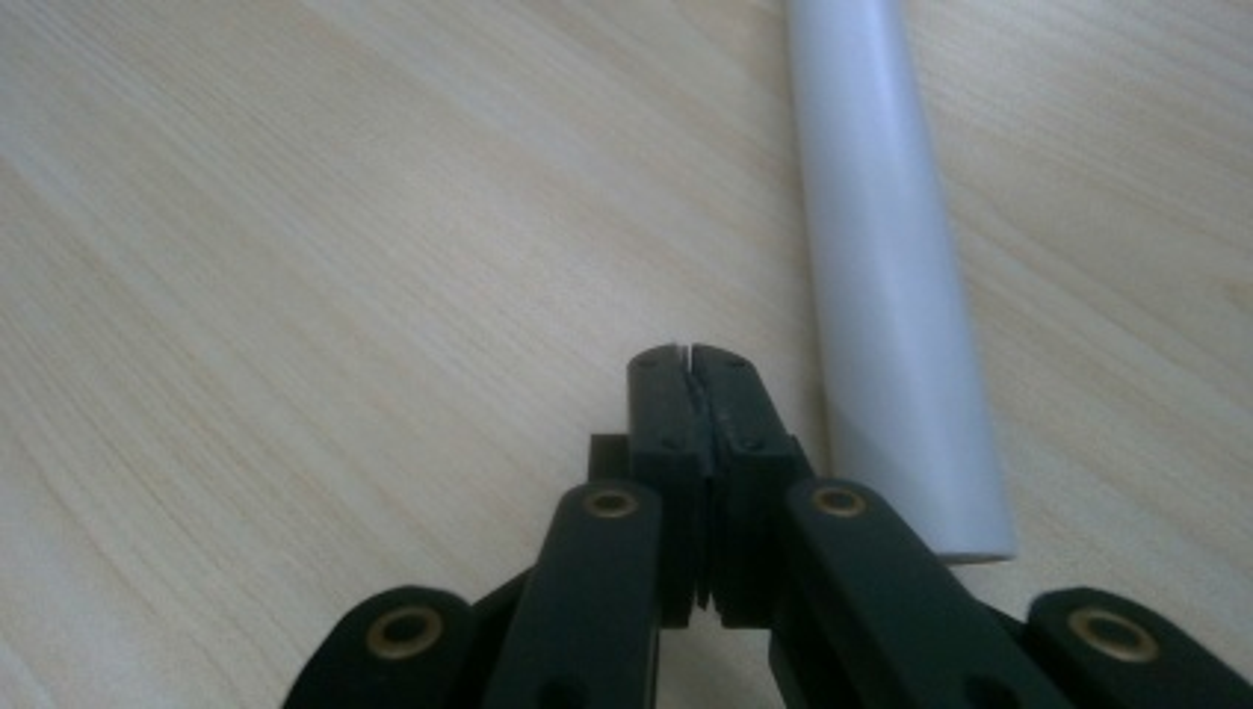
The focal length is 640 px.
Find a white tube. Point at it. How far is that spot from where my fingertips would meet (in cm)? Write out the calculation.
Where the fingertips would meet: at (675, 403), depth ≈ 11.2 cm
White tube: at (905, 409), depth ≈ 10.7 cm
Forward = object depth − fingertip depth = 10.7 − 11.2 = -0.5 cm
Right of the fingertips ≈ 3.8 cm
Down from the fingertips ≈ 0.1 cm
Total distance = √(forward² + right² + down²) = √((-0.5)² + 3.8² + 0.1²) = 3.8 cm
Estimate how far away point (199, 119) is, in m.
0.161
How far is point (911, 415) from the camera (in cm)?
10.5
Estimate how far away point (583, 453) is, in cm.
12.7
